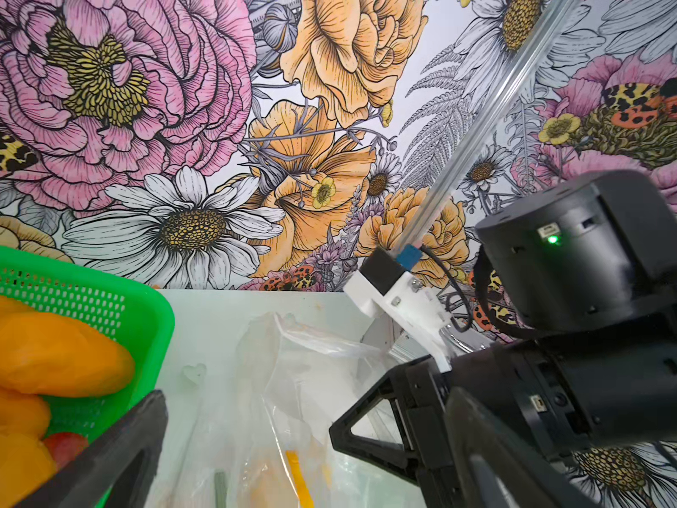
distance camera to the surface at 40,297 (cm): 30.9
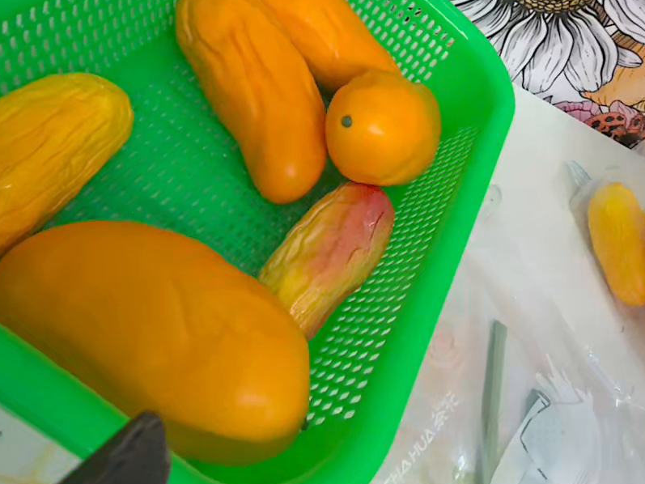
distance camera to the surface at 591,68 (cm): 56.7
